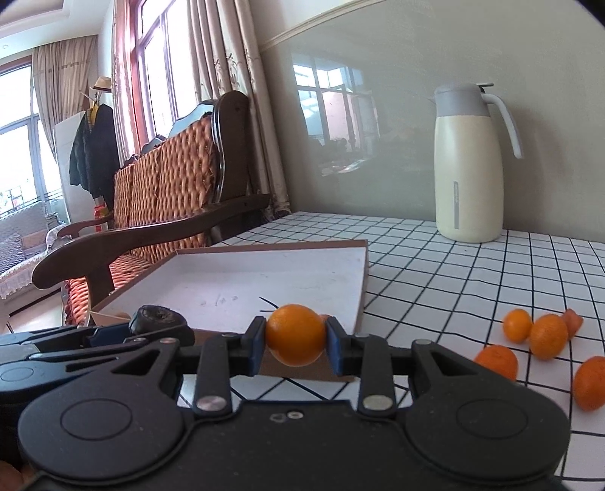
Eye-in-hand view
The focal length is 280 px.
> what depth is the checked tablecloth at pixel (x=454, y=287) at
[A] 49 cm [B] 31 cm [C] 20 cm [D] 76 cm
[B] 31 cm
> what is the distance from camera to the grey lid at pixel (x=463, y=102) minus the distance to the spot at (x=290, y=342)
[A] 23 cm [B] 48 cm
[A] 23 cm
> I want to know how far the grey lid at pixel (x=463, y=102) is from the checked tablecloth at pixel (x=454, y=287).
[A] 30 cm [B] 21 cm [C] 43 cm [D] 14 cm
[A] 30 cm
> From this vantage point, how far off is the dark fruit at pixel (x=161, y=321)?
[A] 9 cm [B] 17 cm
[B] 17 cm
> how far away is the spot at (x=260, y=33) from the camera in this shot
[A] 298 cm [B] 70 cm [C] 616 cm [D] 144 cm
[B] 70 cm
> Please report the distance between the lens and the spot at (x=163, y=107).
[A] 305 cm [B] 35 cm [C] 148 cm [D] 72 cm
[C] 148 cm
> Please report the distance between the lens and the spot at (x=191, y=317).
[A] 34 cm [B] 11 cm [C] 60 cm [D] 20 cm
[A] 34 cm
> Give the range difference of the spot at (x=240, y=229) relative to the spot at (x=78, y=329).
[A] 36 cm [B] 64 cm
[B] 64 cm
